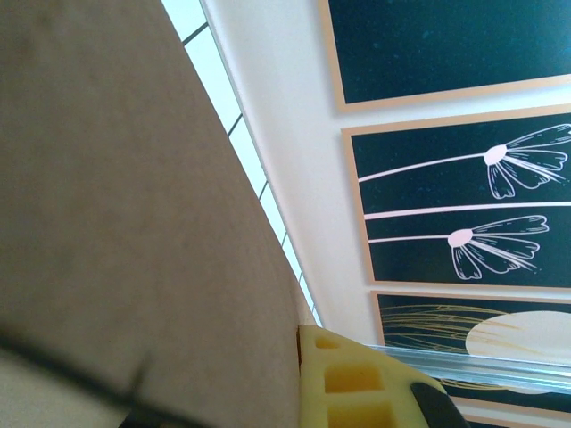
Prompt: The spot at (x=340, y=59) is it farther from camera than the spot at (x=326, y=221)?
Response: no

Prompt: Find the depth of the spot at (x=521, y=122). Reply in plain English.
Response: The depth of the spot at (x=521, y=122) is 38.0 cm.

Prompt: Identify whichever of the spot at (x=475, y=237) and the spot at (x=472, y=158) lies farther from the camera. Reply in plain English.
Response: Of the pair the spot at (x=475, y=237) and the spot at (x=472, y=158), the one farther out is the spot at (x=475, y=237).

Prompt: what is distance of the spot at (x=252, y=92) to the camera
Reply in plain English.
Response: The spot at (x=252, y=92) lies at roughly 42.0 cm from the camera.

